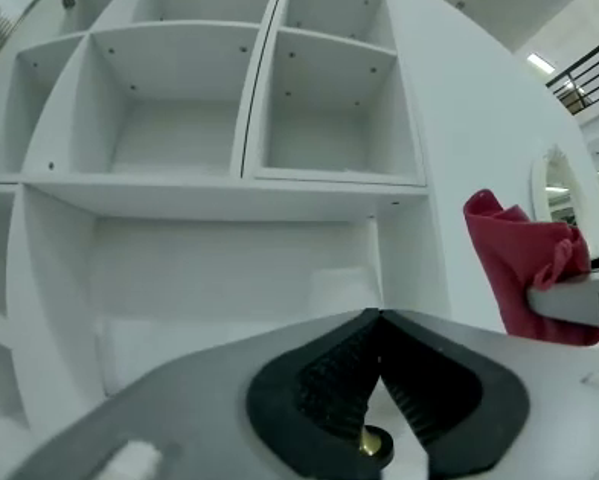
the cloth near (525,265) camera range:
10.8 centimetres
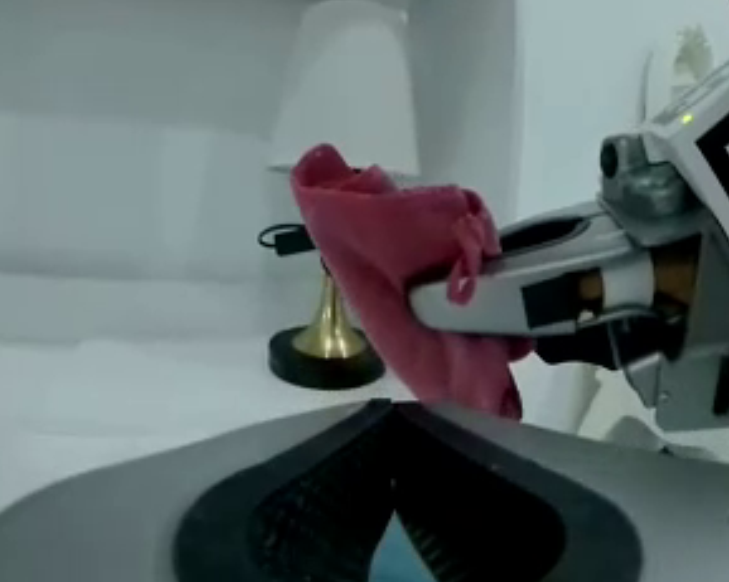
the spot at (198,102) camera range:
40.8 centimetres
